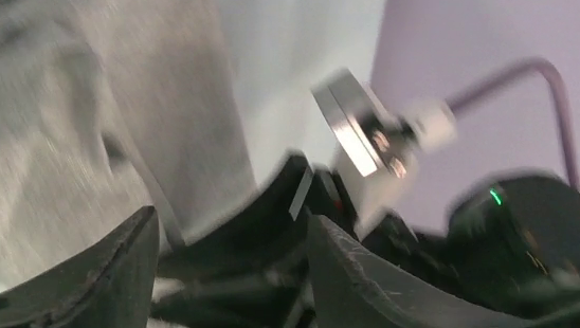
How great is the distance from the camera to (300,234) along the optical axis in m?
0.240

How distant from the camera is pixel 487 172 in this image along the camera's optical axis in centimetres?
64.7

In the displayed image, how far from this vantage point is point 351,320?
9.7cm

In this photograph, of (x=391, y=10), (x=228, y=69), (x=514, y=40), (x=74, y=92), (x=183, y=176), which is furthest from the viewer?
(x=391, y=10)

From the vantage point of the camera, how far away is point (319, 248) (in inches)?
5.28

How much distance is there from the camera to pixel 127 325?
10.3 centimetres

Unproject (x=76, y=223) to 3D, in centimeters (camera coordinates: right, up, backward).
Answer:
(-10.7, -3.0, -21.7)

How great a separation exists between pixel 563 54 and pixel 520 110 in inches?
3.07

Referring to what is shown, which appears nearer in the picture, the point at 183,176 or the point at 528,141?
the point at 183,176

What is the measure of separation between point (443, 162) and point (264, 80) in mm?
407

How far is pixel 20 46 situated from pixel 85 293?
0.124 m

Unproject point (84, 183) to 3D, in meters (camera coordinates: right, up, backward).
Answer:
(-0.101, -0.010, -0.212)

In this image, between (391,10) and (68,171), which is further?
(391,10)

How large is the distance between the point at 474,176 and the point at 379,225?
432mm

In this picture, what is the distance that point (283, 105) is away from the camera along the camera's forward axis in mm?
389

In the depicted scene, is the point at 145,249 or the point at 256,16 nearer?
the point at 145,249

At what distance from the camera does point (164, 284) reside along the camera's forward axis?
25.9cm

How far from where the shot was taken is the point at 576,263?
0.221 metres

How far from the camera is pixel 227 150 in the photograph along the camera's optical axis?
0.300 m

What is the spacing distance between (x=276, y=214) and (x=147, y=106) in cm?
9.4

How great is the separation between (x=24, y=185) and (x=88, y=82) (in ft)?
0.172

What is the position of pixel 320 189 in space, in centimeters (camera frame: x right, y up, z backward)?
(1.6, -1.4, -25.6)

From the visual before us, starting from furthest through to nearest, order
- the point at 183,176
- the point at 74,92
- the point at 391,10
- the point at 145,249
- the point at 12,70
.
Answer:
1. the point at 391,10
2. the point at 183,176
3. the point at 74,92
4. the point at 12,70
5. the point at 145,249
